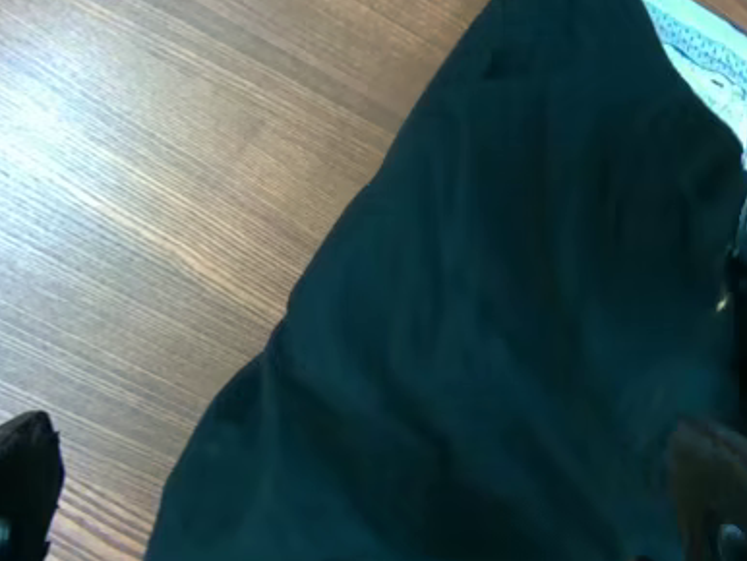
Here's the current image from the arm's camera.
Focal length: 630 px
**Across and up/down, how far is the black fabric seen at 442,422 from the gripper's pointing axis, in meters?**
Move 0.040 meters to the right and 0.177 meters down.

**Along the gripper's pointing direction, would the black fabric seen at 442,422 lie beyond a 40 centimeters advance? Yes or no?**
no

